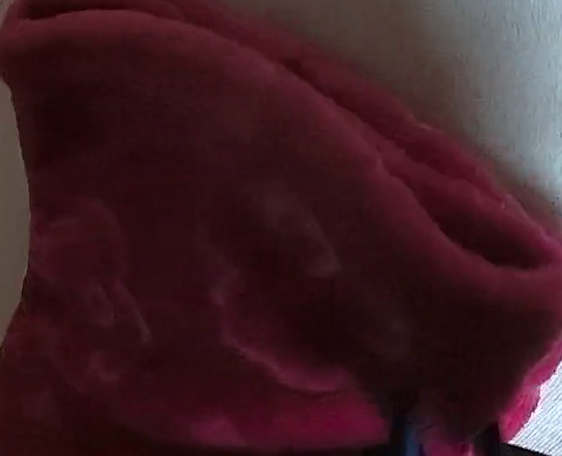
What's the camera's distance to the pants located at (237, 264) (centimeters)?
12.1 centimeters
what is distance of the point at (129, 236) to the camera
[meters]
0.131 meters
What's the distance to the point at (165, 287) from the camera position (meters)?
0.129 meters
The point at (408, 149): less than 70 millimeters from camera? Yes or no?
No
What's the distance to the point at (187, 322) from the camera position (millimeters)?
127 millimeters
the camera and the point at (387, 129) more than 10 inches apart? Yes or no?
No
